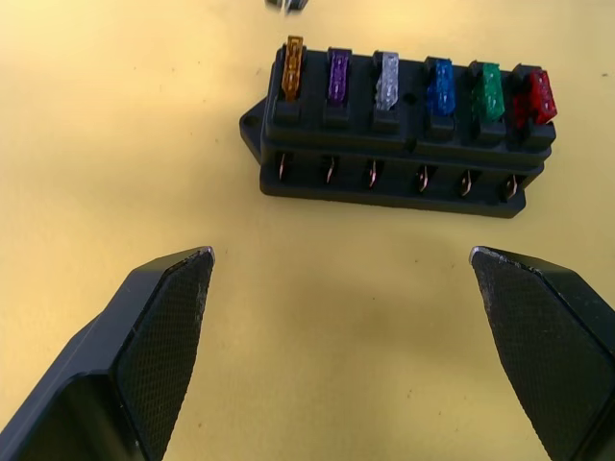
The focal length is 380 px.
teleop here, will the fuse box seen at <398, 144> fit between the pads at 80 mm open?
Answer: Yes
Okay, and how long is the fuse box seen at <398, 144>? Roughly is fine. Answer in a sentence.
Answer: It measures roughly 99 mm.
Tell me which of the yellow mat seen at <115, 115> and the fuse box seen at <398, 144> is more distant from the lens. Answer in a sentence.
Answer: It's the yellow mat.
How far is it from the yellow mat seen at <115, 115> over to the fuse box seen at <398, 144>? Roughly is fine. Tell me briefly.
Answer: roughly 106 mm
